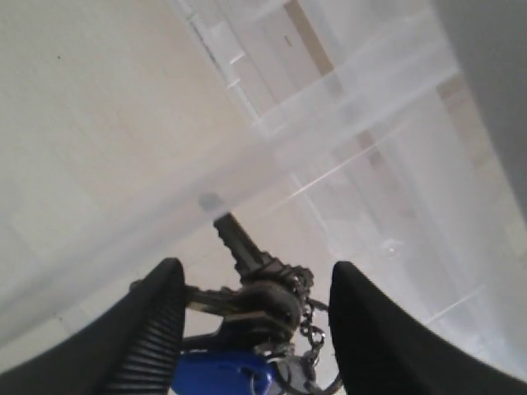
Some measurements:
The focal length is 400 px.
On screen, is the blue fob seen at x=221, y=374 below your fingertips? yes
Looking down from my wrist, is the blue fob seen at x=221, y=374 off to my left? yes
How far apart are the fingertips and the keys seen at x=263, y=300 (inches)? 0.3
